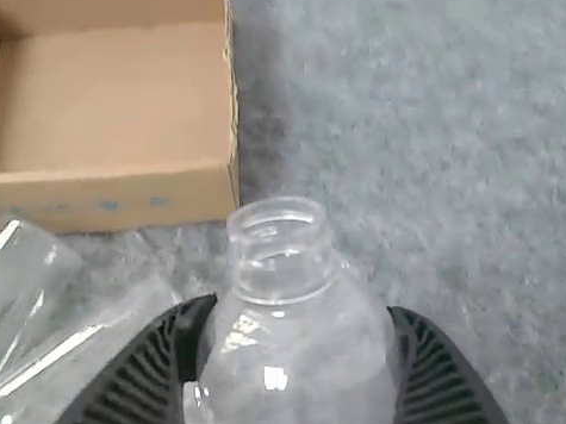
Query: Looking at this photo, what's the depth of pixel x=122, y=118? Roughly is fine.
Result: 0.33 m.
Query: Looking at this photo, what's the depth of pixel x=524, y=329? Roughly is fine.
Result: 0.26 m.
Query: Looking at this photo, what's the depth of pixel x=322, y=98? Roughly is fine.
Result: 0.33 m.
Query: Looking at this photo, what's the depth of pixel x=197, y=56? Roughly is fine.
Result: 0.35 m.
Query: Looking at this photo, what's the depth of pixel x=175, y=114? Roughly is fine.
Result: 0.33 m.
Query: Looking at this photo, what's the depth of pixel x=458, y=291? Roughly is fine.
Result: 0.27 m.
